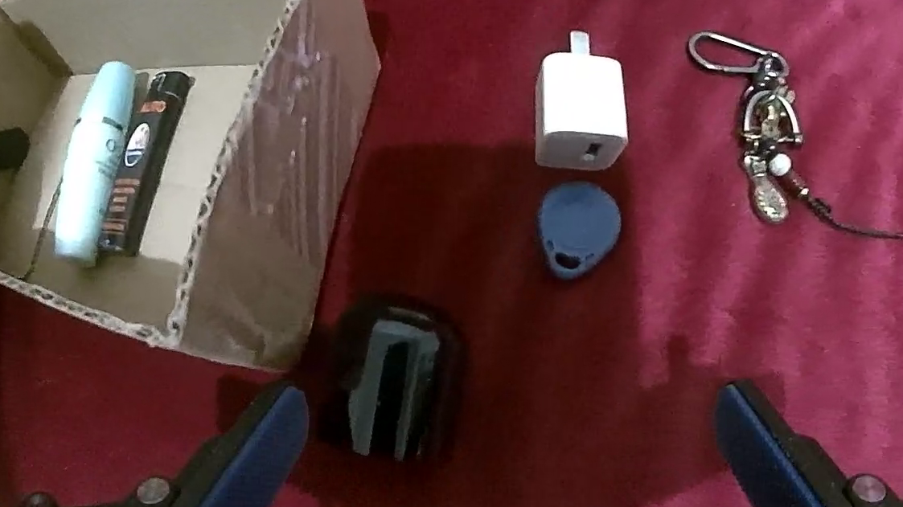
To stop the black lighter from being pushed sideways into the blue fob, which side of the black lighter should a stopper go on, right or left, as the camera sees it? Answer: right
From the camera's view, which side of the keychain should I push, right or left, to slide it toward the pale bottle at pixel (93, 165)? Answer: right
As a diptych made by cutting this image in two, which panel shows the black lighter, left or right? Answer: left
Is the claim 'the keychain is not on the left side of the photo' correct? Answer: yes
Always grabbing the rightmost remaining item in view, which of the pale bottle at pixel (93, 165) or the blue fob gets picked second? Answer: the pale bottle
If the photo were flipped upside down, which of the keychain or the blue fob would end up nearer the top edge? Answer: the blue fob
